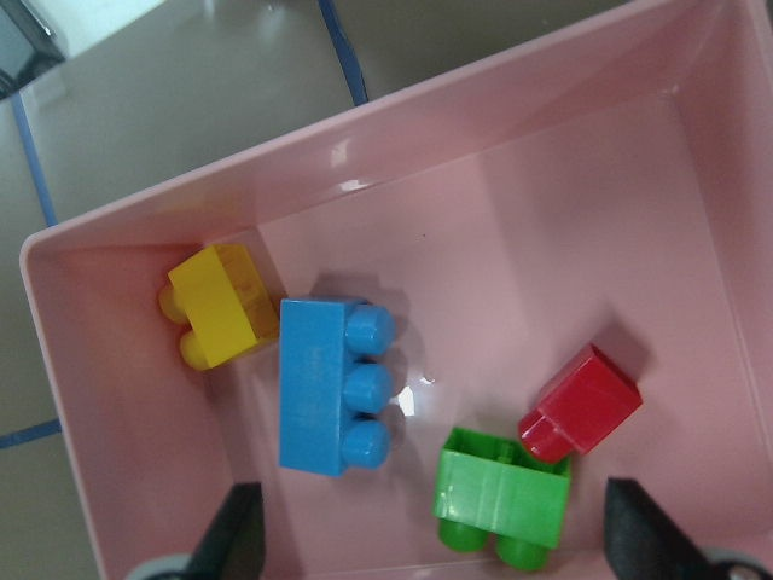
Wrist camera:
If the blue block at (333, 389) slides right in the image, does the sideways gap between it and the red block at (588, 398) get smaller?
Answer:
yes
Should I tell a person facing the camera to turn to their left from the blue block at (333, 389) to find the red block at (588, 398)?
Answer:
yes
